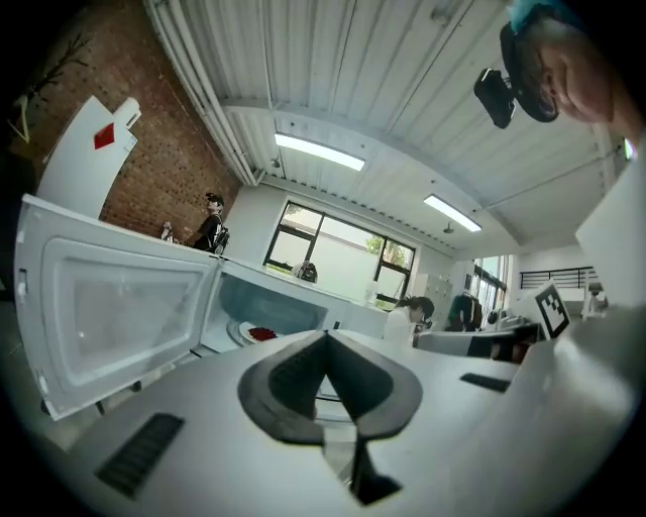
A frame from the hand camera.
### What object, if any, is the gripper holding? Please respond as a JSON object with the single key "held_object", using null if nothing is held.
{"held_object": null}

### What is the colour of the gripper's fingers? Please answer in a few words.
Black or dark grey

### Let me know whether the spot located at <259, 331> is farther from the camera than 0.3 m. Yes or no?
yes

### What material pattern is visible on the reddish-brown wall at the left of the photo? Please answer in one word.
Brick

